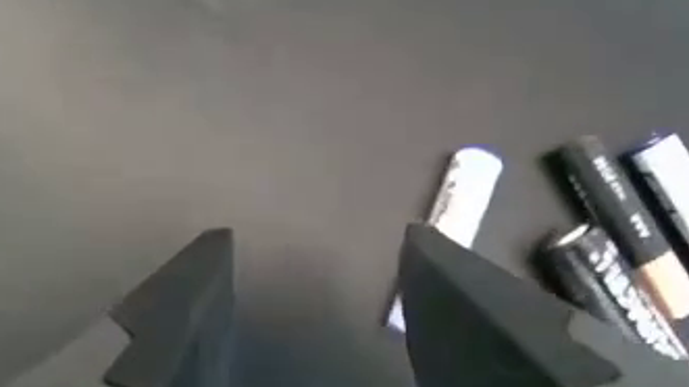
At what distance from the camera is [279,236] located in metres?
0.154

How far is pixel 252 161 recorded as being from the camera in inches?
6.11

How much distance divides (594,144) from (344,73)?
0.196 ft

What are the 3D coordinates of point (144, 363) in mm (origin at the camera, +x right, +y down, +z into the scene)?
(-20, 17, 66)

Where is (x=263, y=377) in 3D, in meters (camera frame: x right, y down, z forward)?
(-0.018, 0.040, 0.148)

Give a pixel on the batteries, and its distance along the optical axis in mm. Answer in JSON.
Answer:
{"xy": [629, 242], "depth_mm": 161}

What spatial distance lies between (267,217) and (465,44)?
0.219ft

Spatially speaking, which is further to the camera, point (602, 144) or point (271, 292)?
point (602, 144)

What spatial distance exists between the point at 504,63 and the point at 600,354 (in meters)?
0.115

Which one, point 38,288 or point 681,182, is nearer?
point 38,288

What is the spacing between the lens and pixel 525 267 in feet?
0.545

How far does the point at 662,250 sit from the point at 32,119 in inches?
5.70

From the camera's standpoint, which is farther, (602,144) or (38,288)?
(602,144)

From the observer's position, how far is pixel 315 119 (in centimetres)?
16.0

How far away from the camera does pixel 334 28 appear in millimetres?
165

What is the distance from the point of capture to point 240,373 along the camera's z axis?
0.484ft

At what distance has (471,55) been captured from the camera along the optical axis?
0.172 meters

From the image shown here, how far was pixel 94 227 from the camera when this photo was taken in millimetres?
145
